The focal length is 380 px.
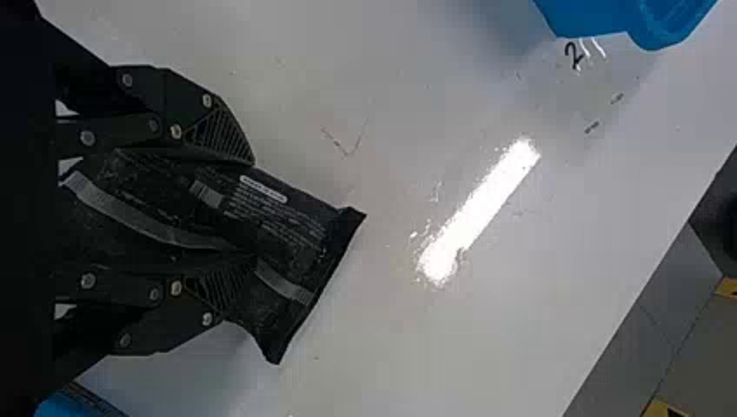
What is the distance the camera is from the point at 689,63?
297 mm

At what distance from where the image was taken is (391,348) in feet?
0.729

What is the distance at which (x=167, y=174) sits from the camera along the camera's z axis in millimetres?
158

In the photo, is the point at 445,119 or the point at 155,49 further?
the point at 445,119

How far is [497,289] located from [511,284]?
0.011 m

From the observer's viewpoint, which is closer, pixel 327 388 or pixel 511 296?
pixel 327 388

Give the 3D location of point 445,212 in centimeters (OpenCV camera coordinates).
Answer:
(4.4, 0.4, 23.1)

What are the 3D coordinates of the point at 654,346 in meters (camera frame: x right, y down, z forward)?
(1.031, 0.516, 1.378)

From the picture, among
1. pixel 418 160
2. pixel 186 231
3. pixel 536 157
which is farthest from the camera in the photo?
pixel 536 157

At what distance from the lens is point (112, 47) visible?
0.552 feet

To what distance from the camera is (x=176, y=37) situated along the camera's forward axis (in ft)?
0.583

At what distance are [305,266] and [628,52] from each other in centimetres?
27.9

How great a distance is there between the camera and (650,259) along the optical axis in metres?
0.294

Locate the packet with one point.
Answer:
(268, 212)

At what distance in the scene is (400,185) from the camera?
221mm

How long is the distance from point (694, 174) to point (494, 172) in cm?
19.4

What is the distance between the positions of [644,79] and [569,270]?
6.16 inches

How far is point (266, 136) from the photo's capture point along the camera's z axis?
195 mm
